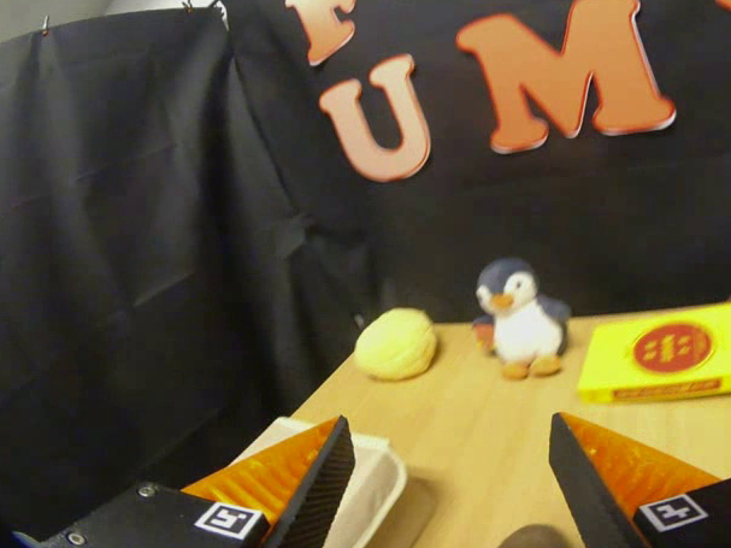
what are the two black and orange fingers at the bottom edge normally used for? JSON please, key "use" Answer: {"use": "gripping and picking up objects"}
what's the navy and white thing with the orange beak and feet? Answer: It's a plush penguin toy.
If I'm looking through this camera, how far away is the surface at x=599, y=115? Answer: Approx. 0.60 m.
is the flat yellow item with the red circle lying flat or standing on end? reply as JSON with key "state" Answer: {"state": "lying flat"}
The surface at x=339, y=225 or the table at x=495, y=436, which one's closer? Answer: The table at x=495, y=436.
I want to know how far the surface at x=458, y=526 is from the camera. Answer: Approx. 0.37 m.
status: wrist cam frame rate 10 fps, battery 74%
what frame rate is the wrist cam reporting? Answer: 10 fps
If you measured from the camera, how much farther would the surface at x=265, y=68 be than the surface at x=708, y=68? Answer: Approx. 0.67 m.
